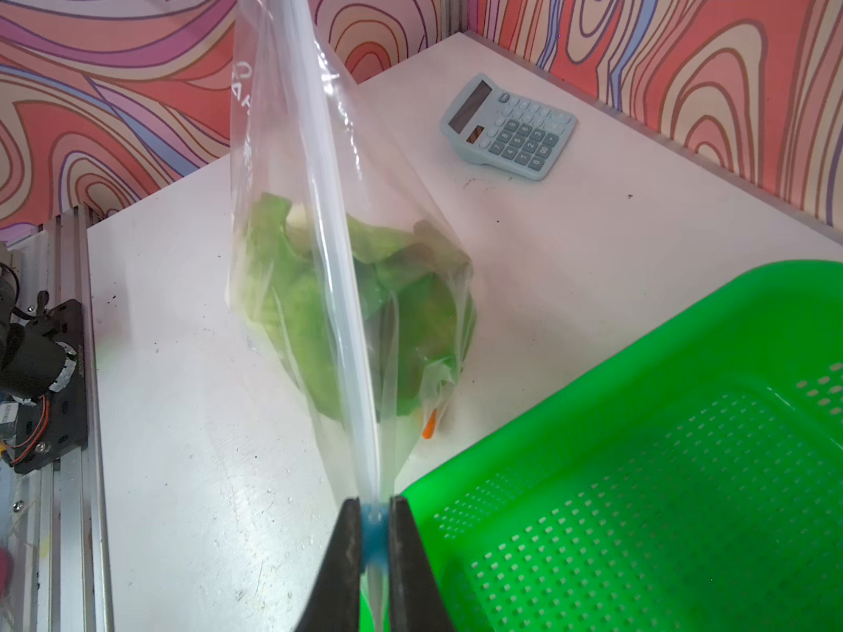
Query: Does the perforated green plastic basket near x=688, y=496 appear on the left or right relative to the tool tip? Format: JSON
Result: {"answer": "right"}
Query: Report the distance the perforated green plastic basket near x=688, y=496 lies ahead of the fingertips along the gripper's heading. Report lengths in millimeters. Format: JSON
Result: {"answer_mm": 105}
